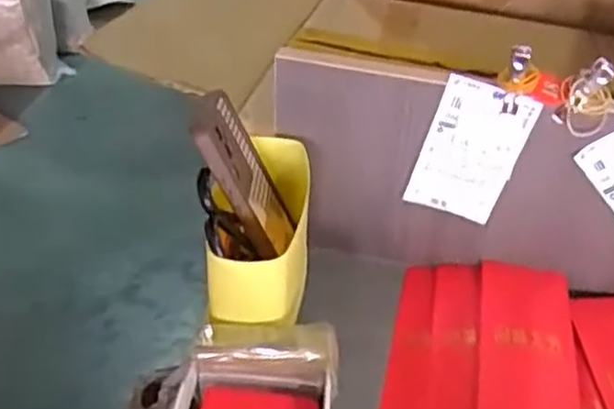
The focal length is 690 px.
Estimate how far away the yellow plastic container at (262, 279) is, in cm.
54.6
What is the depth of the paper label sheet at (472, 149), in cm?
56.9
